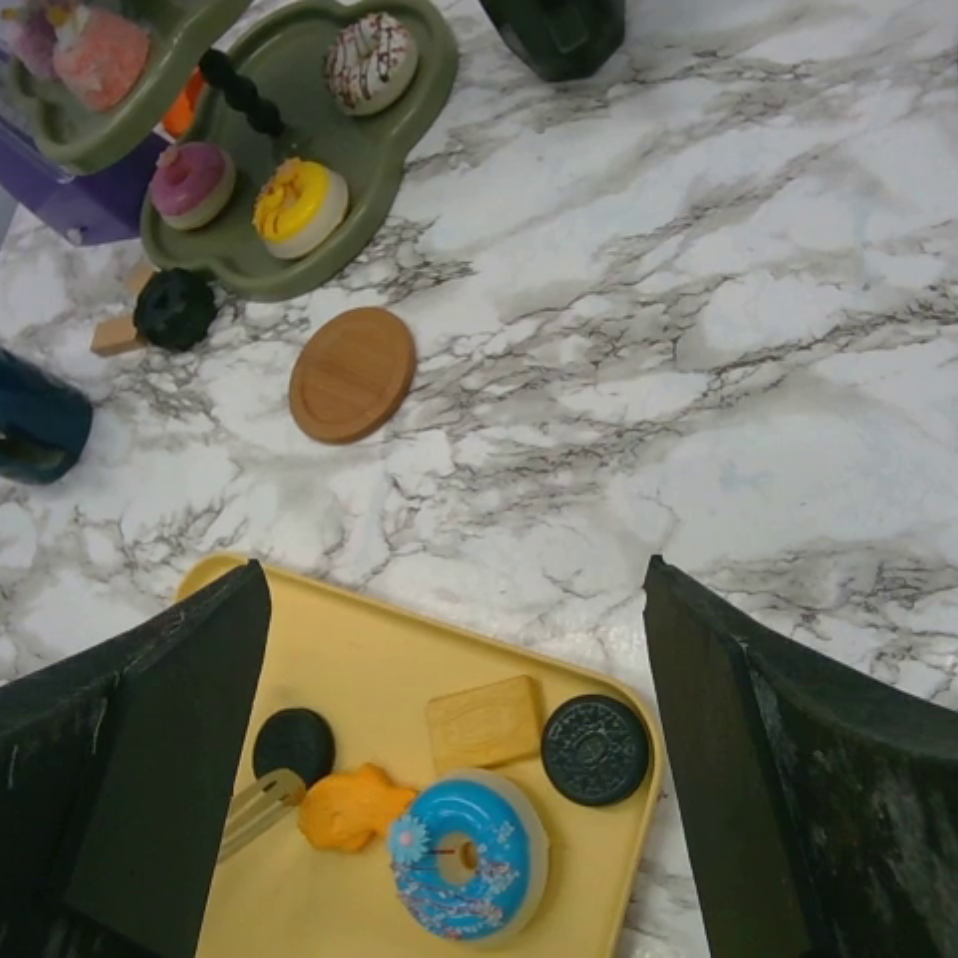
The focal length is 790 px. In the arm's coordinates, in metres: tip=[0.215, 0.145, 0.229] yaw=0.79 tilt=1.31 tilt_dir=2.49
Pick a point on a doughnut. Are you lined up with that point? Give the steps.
Doughnut: at (470, 843)
Spot straight below the gripper: (706, 714)
Gap right in the picture: about -0.106 m
Gap up in the picture: about -0.048 m
Picture right, in the arm's axes = (cos(yaw), sin(yaw)) = (cos(0.79), sin(0.79)) = (0.704, 0.710)
Picture up, in the arm's axes = (-sin(yaw), cos(yaw)) = (-0.710, 0.704)
Move = gap right * picture right + gap up * picture up = -0.106 * (0.704, 0.710) + (-0.048) * (-0.710, 0.704) = (-0.041, -0.109) m
New position = tip + move = (0.215, 0.145) + (-0.041, -0.109) = (0.174, 0.036) m
Distance to move = sqrt((-0.041)^2 + (-0.109)^2) = 0.116 m
Lined up (within 0.02 m)? 0.116 >= 0.02, so no
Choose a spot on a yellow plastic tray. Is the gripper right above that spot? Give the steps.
Yellow plastic tray: at (358, 659)
Spot straight below the gripper: (706, 714)
Gap right in the picture: about -0.176 m
Gap up in the picture: about 0.040 m
Picture right, in the arm's axes = (cos(yaw), sin(yaw)) = (cos(0.79), sin(0.79)) = (0.704, 0.710)
Picture up, in the arm's axes = (-sin(yaw), cos(yaw)) = (-0.710, 0.704)
Move = gap right * picture right + gap up * picture up = -0.176 * (0.704, 0.710) + 0.040 * (-0.710, 0.704) = (-0.152, -0.097) m
New position = tip + move = (0.215, 0.145) + (-0.152, -0.097) = (0.063, 0.048) m
Distance to move = sqrt((-0.152)^2 + (-0.097)^2) = 0.180 m
Lined up (within 0.02 m)? 0.180 >= 0.02, so no
